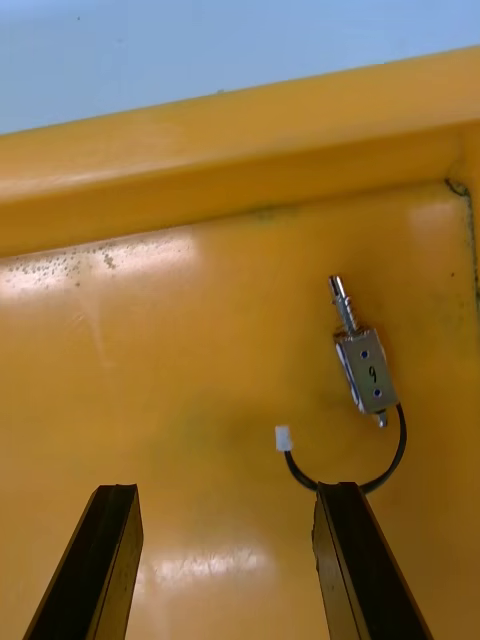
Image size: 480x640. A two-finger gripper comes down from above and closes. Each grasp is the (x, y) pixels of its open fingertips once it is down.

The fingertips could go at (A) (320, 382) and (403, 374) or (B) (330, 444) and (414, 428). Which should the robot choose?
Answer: A

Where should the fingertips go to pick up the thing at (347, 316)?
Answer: [[310, 364], [401, 336]]

